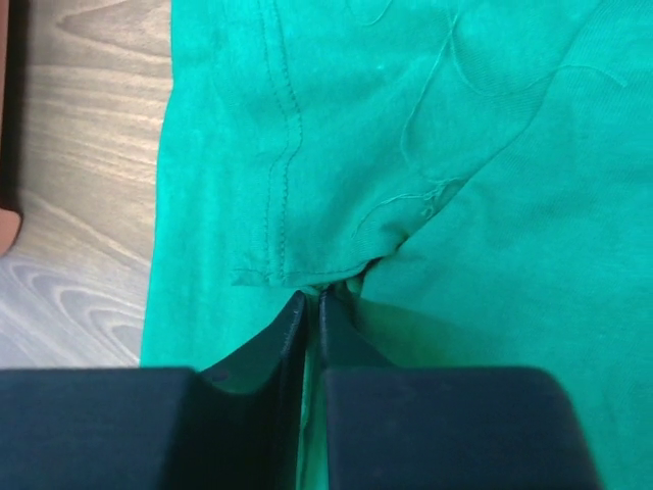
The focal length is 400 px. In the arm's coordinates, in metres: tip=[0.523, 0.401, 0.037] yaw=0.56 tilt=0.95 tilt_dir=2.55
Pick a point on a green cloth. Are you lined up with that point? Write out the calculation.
Green cloth: pixel (441, 157)
Going straight down, the gripper lands at: (323, 297)
Gap right in the image: about 0.047 m
Gap up in the image: about 0.048 m
Image right, in the arm's axes = (cos(yaw), sin(yaw)) = (cos(0.56), sin(0.56)) = (0.847, 0.531)
Image up, in the arm's axes = (-sin(yaw), cos(yaw)) = (-0.531, 0.847)
Move = gap right * image right + gap up * image up = 0.047 * (0.847, 0.531) + 0.048 * (-0.531, 0.847) = (0.014, 0.066) m
Target = tip + move = (0.523, 0.401) + (0.014, 0.066) = (0.537, 0.467) m
Length of the move = sqrt(0.014^2 + 0.066^2) = 0.067 m
Lined up (within 0.02 m)? 0.067 >= 0.02, so no
